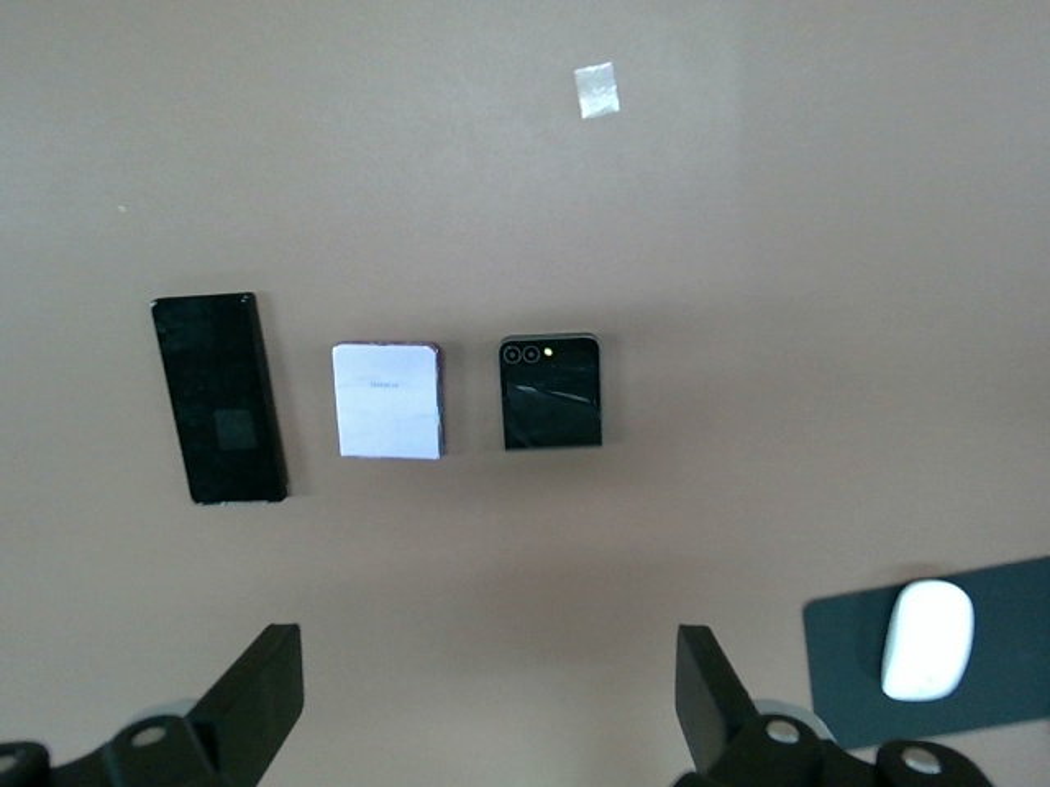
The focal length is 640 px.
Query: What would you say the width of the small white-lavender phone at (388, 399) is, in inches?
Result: Roughly 3.0 in.
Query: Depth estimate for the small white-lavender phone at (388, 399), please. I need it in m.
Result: Roughly 0.455 m.
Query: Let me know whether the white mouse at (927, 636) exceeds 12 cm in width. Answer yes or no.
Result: No.
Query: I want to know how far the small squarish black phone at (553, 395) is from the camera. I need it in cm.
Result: Roughly 45.9 cm.
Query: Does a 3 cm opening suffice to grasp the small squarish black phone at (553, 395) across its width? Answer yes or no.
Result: No.
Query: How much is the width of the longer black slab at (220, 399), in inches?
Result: Roughly 2.9 in.
